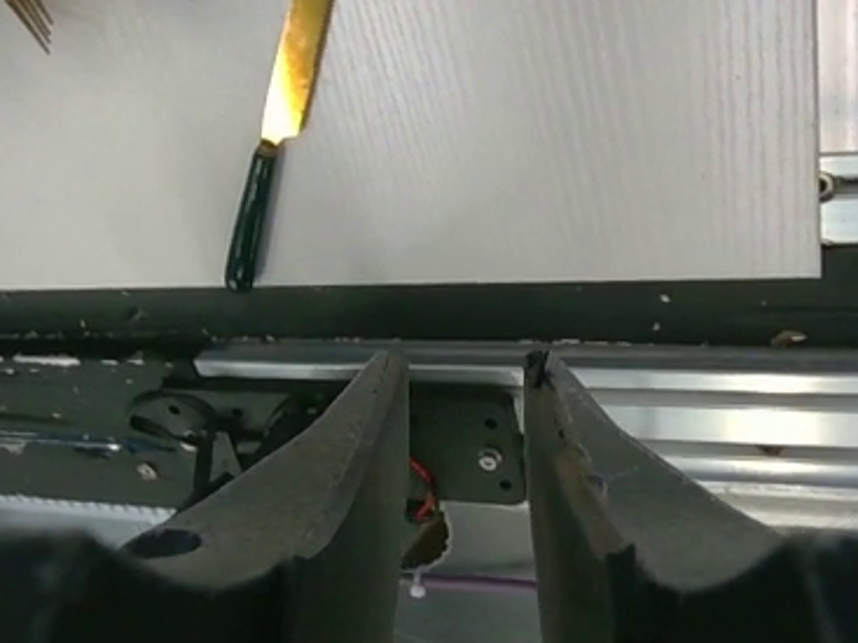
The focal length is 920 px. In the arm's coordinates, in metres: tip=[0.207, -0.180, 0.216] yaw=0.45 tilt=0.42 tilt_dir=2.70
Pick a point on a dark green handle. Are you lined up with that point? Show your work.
Dark green handle: pixel (260, 169)
Going straight down, the gripper lands at: (628, 1)
Gap right in the image ≈ -0.150 m
Gap up in the image ≈ -0.084 m
Image right, in the arm's axes = (cos(yaw), sin(yaw)) = (cos(0.45), sin(0.45)) = (0.900, 0.435)
Image up, in the arm's axes = (-sin(yaw), cos(yaw)) = (-0.435, 0.900)
Move = gap right × image right + gap up × image up = -0.150 × (0.900, 0.435) + (-0.084) × (-0.435, 0.900) = (-0.098, -0.141) m
Goal = tip + move = (0.207, -0.180) + (-0.098, -0.141) = (0.109, -0.321) m
Distance to move = √((-0.098)² + (-0.141)²) = 0.172 m
Lined up (within 0.02 m)? 0.172 ≥ 0.02, so no
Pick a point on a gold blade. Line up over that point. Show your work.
Gold blade: pixel (302, 36)
Going straight down, the gripper lands at: (628, 1)
Gap right in the image ≈ -0.125 m
Gap up in the image ≈ -0.024 m
Image right, in the arm's axes = (cos(yaw), sin(yaw)) = (cos(0.45), sin(0.45)) = (0.900, 0.435)
Image up, in the arm's axes = (-sin(yaw), cos(yaw)) = (-0.435, 0.900)
Move = gap right × image right + gap up × image up = -0.125 × (0.900, 0.435) + (-0.024) × (-0.435, 0.900) = (-0.102, -0.076) m
Goal = tip + move = (0.207, -0.180) + (-0.102, -0.076) = (0.105, -0.256) m
Distance to move = √((-0.102)² + (-0.076)²) = 0.127 m
Lined up before the move (within 0.02 m)? 0.127 ≥ 0.02, so no
